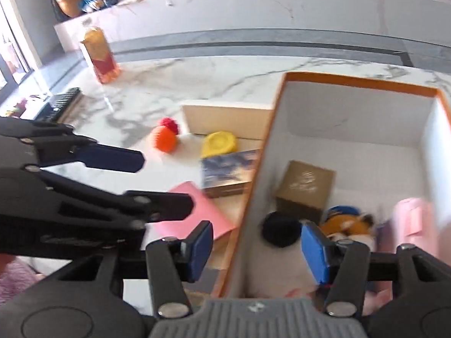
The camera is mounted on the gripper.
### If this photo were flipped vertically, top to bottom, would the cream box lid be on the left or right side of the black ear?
Left.

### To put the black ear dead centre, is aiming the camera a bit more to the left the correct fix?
No.

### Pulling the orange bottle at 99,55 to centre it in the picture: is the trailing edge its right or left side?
Left.

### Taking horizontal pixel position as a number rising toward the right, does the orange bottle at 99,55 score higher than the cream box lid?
No.

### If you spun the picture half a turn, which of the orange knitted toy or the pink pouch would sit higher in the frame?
The pink pouch.

